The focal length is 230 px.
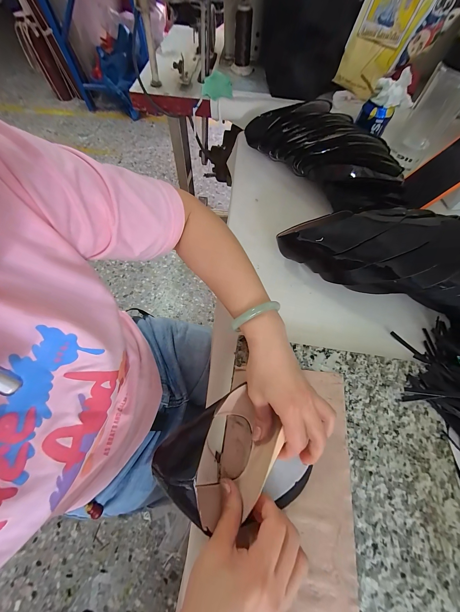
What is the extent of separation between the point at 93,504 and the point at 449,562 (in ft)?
1.427

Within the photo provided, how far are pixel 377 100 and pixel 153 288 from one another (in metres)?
1.080

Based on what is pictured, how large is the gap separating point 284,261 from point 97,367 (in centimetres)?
33.1

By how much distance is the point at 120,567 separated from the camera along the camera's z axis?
760 mm

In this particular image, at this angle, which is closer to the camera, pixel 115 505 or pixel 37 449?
pixel 37 449

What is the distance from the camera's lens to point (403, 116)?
1.668 feet

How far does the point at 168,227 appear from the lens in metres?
0.264

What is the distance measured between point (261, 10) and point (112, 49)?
2.191m

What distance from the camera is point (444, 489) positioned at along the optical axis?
0.862 feet

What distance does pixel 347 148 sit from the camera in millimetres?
416

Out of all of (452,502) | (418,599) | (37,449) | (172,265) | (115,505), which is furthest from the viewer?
(172,265)

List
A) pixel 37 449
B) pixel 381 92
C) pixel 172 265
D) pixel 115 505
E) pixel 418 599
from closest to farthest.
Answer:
pixel 37 449 → pixel 418 599 → pixel 115 505 → pixel 381 92 → pixel 172 265

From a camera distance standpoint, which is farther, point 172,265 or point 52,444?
point 172,265

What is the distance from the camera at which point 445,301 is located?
0.328 meters

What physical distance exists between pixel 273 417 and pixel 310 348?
0.116 metres

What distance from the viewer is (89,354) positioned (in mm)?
220

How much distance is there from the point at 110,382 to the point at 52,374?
53 mm

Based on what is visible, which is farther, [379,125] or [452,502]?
[379,125]

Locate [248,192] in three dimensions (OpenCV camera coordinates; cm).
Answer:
(4.2, -25.9, 51.8)

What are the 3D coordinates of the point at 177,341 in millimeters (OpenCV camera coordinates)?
(-99, 67, 424)

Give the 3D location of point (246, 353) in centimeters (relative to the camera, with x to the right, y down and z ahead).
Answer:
(2.4, 7.0, 32.9)

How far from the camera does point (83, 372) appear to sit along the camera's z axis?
0.217 metres

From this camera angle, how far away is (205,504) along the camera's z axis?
24.4 cm
